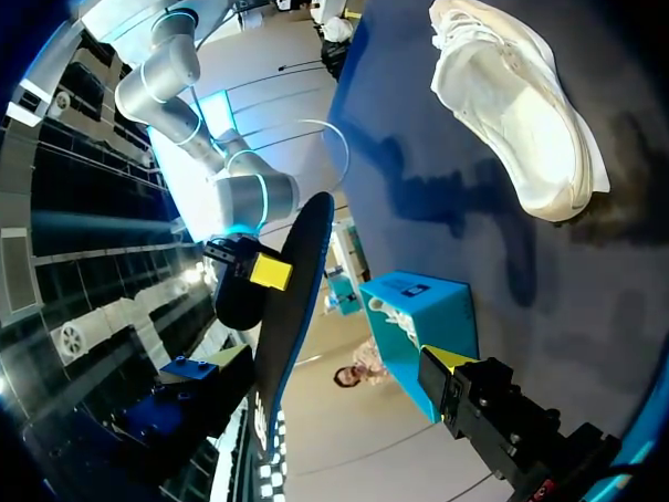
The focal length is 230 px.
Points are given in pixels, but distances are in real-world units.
Measured point to point, pixel (187, 303) and pixel (409, 212) are 620.3 cm apart.
Relative to the camera, pixel (187, 303) sits at a depth of 507.9 cm.
Of pixel (409, 212) and pixel (522, 274), the one sitting further away is pixel (409, 212).
Pixel (502, 146) is at a depth of 15.9 cm.
Comparing how far pixel (305, 137) and pixel (456, 232) are from the camera, the farther is pixel (305, 137).
Going straight from pixel (456, 232) to pixel (305, 137) covers 203.8 cm.
The depth of pixel (536, 230) is 21.5 cm.
